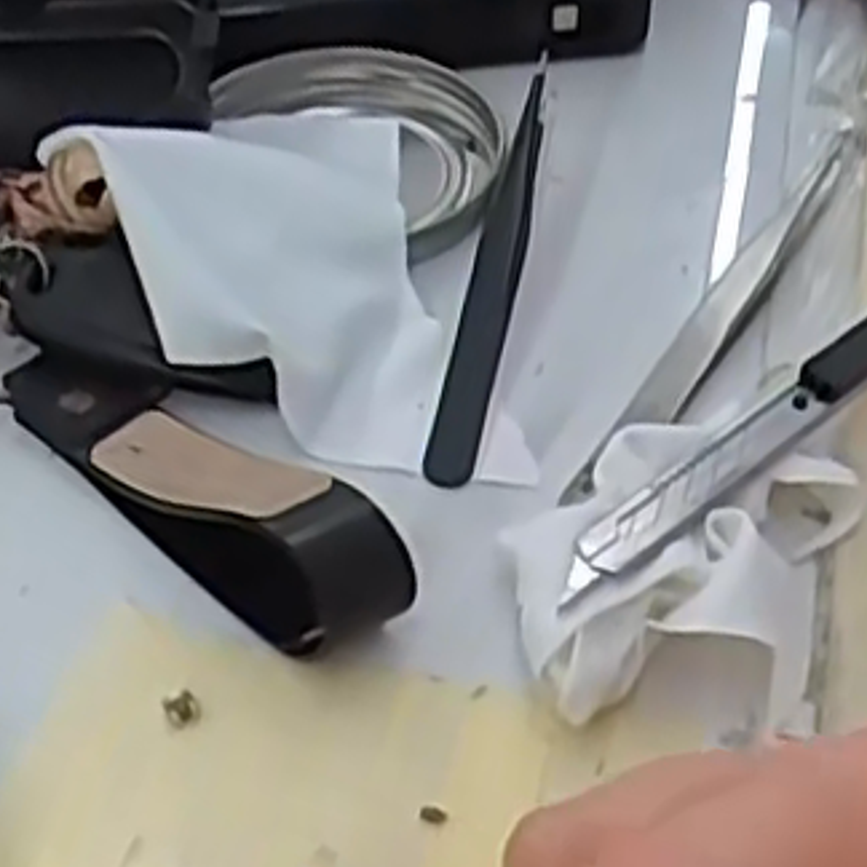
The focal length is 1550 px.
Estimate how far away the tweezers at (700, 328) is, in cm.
34.0
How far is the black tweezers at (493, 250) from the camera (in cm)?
35.1
